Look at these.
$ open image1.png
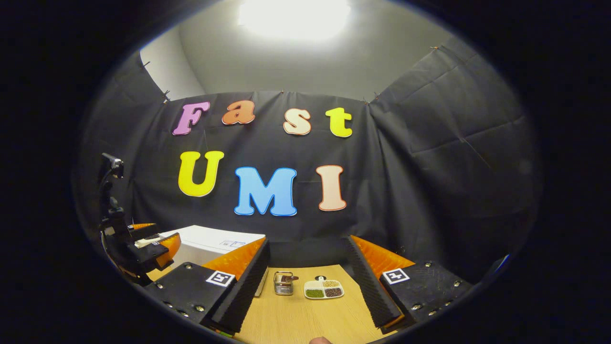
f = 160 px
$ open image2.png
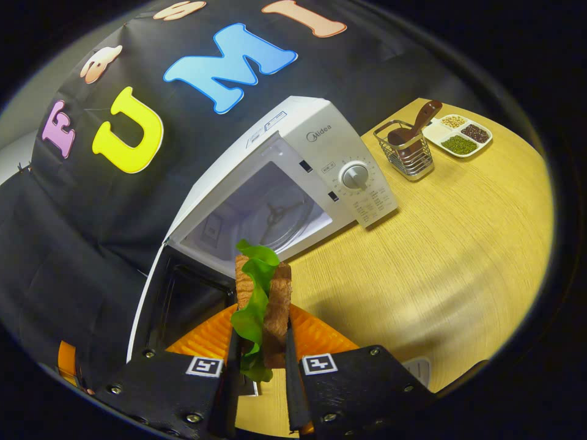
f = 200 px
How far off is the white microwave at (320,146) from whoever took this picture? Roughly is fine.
23 centimeters
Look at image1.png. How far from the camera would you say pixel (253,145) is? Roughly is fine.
86 centimeters
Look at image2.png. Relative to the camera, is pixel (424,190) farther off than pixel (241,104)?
no
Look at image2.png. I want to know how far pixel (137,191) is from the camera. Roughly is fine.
56 centimeters
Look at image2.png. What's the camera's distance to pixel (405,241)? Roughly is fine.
29 centimeters
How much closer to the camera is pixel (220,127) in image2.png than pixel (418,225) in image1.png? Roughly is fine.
11 centimeters
